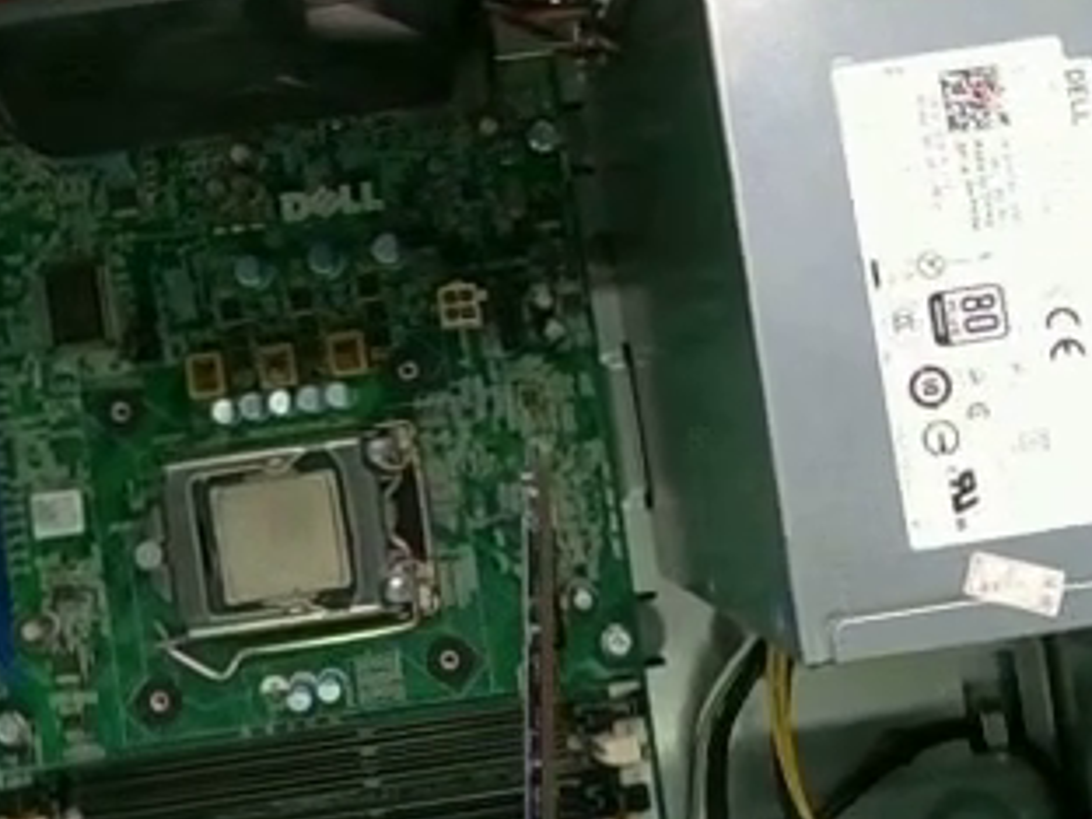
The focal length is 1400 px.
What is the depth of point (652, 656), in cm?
36.7
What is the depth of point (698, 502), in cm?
29.5
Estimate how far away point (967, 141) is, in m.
0.220
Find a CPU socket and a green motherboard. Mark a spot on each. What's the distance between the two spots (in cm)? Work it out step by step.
CPU socket: pixel (302, 540), depth: about 35.2 cm
Green motherboard: pixel (218, 418), depth: about 35.5 cm
Gap across the image: about 3.8 cm
Depth gap = 35.5 - 35.2 = 0.3 cm
Straight-line distance = sqrt(gap across the image^2 + depth gap^2) = sqrt(3.8^2 + 0.3^2) = 3.8 cm
